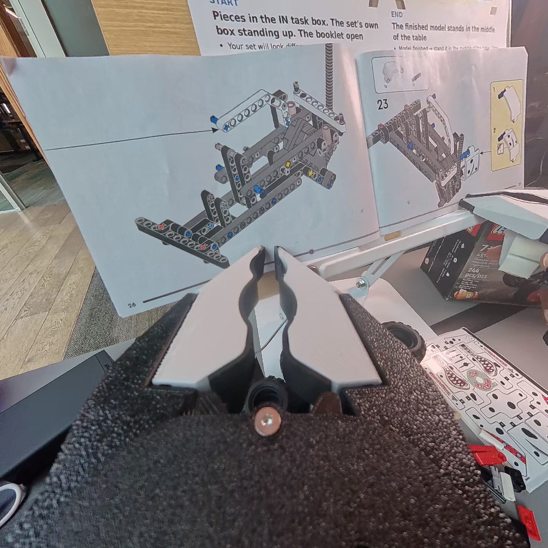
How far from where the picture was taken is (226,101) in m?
0.13

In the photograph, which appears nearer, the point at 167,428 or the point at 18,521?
the point at 167,428

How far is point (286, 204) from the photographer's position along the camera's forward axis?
0.15 metres

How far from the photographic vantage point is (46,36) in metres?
2.13

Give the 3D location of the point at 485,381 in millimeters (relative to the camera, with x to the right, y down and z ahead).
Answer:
(232, 118, 253)

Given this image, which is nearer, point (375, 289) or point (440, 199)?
point (440, 199)

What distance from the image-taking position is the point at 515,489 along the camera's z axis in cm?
18.5

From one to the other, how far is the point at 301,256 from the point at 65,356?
1.44m

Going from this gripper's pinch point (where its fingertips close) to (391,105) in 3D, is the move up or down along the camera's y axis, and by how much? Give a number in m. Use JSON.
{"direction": "up", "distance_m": 0.109}

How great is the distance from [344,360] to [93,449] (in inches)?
2.56

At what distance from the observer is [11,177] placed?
356.8 centimetres

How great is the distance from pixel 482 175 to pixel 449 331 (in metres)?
0.20

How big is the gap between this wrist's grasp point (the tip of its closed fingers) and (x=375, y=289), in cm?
27.7

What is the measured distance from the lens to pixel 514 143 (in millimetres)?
222

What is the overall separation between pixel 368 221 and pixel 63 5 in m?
3.69

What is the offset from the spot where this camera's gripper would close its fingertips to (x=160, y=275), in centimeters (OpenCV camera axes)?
(-6.7, 1.6, -1.7)

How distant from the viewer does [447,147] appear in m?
0.19

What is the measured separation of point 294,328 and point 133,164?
4.68 inches

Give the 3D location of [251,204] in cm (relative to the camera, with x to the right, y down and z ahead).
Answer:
(-1.4, -4.4, 14.3)

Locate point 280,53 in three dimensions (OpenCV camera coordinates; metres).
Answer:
(0.004, -0.128, 0.134)

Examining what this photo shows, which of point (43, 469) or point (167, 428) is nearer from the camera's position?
point (167, 428)

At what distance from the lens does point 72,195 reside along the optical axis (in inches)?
4.58

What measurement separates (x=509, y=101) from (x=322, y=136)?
20.7cm

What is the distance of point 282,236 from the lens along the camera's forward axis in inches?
5.97

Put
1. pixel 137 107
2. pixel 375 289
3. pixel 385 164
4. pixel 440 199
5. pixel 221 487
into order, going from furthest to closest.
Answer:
pixel 375 289 → pixel 440 199 → pixel 385 164 → pixel 137 107 → pixel 221 487

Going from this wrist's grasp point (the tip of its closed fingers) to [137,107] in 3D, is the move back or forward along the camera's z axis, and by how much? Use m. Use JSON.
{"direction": "back", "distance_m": 0.035}

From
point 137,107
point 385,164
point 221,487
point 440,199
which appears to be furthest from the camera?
point 440,199
